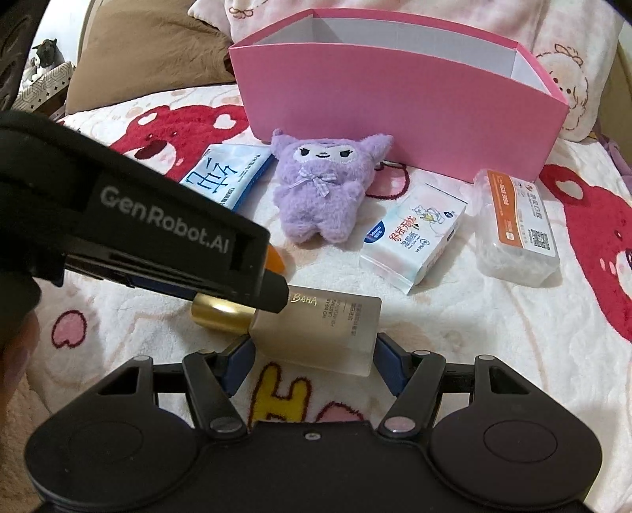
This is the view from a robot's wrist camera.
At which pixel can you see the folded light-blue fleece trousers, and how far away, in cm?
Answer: I can't spot any folded light-blue fleece trousers.
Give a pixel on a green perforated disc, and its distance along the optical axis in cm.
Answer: There isn't a green perforated disc in this view.
